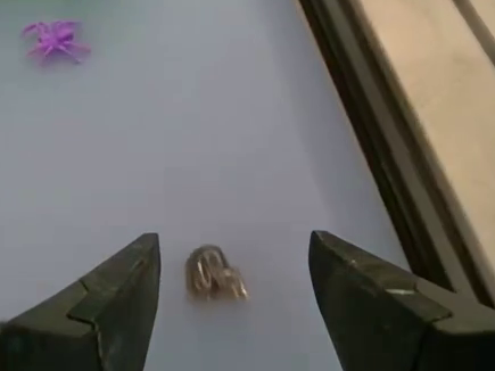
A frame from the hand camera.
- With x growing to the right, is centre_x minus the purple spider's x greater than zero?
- Yes.
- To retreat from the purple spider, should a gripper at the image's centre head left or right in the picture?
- Right.
